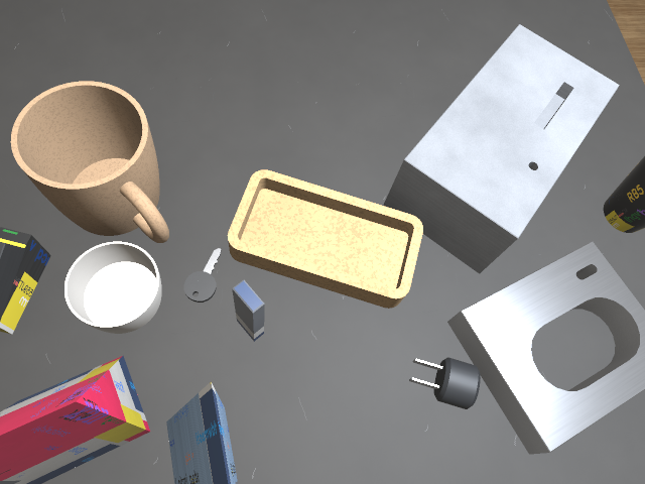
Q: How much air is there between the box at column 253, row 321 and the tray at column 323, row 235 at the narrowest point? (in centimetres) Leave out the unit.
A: 3.4
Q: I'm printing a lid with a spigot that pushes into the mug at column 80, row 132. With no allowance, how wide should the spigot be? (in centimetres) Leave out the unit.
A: 7.1
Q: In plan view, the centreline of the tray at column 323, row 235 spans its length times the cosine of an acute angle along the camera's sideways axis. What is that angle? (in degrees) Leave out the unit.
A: 16
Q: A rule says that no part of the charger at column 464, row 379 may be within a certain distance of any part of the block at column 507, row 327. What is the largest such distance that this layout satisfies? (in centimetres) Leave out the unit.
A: 0.6
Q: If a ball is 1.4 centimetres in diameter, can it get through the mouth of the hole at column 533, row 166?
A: No.
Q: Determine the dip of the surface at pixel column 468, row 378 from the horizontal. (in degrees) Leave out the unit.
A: 4
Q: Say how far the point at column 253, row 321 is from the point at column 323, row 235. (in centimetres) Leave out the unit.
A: 10.1
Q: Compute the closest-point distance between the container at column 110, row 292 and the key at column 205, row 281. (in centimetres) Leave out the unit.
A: 1.4
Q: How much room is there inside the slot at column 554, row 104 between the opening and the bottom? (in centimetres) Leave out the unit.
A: 1.3
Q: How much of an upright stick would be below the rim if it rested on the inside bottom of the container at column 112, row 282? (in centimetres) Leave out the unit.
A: 2.5
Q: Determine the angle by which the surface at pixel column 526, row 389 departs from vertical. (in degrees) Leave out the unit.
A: 90
